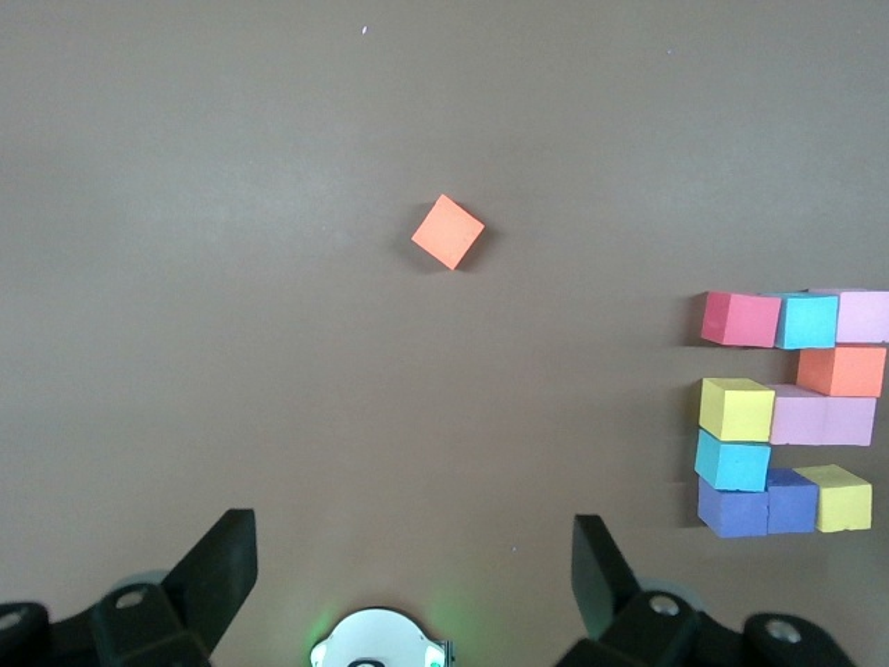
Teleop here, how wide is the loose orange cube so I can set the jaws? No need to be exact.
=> ~0.06 meters
